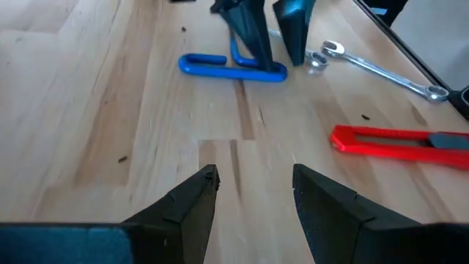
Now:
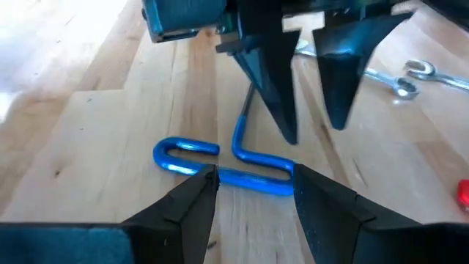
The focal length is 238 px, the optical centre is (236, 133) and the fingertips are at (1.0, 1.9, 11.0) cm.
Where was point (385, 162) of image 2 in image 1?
[284, 111]
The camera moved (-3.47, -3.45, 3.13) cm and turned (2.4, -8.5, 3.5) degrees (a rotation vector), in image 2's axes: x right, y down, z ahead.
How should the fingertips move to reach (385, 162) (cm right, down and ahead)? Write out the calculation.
Match in image 1: (284, 111)
Lens distortion: small
Corrected for the turn = (284, 111) rotated by (-2.4, 8.5, -3.5) degrees = (321, 116)
Parallax in x = 321 − 385 = -64 px
Pixels from centre = 321 − 236 = 85 px
Depth = (focal length × move right − pixels from centre × move ahead) / parallax = (238 × (-3.47) − 85 × 3.13) / (-64) = (-825.86 − 266.05) / (-64) = -1091.91 / (-64) = 17.1 cm
Right of the camera ≈ 10.9 cm
Down from the camera ≈ 2.1 cm
From the fingertips = (right, down, depth) − fingertips = (10.9, 2.1, 17.1) − (1.0, 1.9, 11.0) = (9.9, 0.2, 6.1) cm
Between the fingers? no
